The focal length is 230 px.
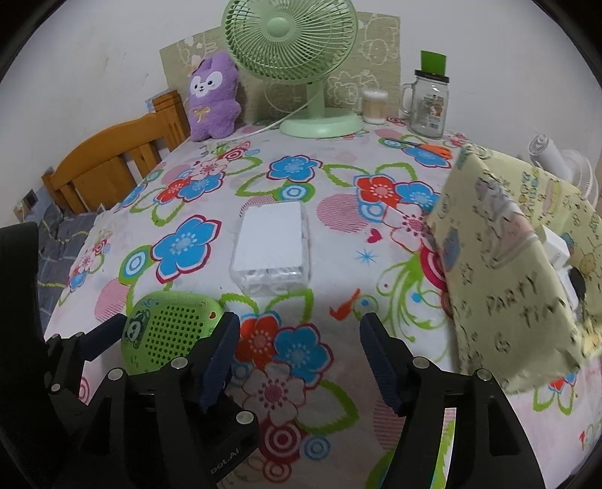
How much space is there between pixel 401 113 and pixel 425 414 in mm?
619

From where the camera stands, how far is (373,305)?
16.1 centimetres

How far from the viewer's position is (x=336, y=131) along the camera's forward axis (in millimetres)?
374

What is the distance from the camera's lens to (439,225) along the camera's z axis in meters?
0.169

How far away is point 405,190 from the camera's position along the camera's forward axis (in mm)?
250

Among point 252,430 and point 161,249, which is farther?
point 161,249

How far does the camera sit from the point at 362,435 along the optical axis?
4.09 inches

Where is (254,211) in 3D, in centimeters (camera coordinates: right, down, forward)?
(-3.9, -4.1, 20.0)

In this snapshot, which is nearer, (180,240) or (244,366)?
(244,366)

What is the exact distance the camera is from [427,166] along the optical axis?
289 millimetres

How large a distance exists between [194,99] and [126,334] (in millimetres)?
495

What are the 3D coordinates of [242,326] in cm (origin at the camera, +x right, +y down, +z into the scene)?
(-4.2, 5.0, 16.1)

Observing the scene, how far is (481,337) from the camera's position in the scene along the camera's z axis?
9.4cm

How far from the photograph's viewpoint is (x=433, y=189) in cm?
25.0

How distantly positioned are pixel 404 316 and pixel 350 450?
3.93 inches

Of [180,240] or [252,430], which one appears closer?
[252,430]

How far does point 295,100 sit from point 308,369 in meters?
0.569
